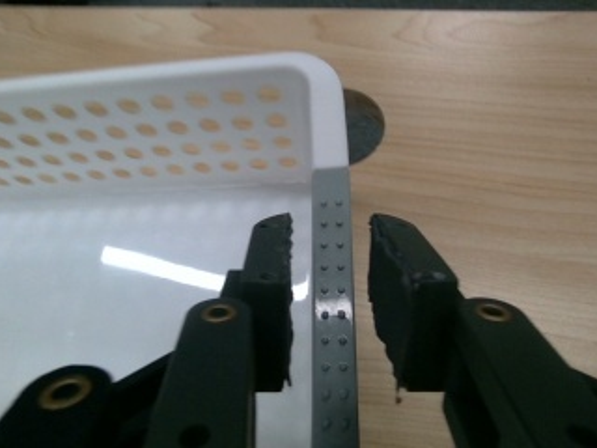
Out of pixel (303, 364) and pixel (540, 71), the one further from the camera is pixel (540, 71).
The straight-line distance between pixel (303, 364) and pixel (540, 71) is 0.188 metres.
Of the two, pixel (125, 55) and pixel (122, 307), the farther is pixel (125, 55).
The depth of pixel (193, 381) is 0.055 metres.
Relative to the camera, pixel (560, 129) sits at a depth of 0.194 metres.
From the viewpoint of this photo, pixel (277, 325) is 0.076 metres away.
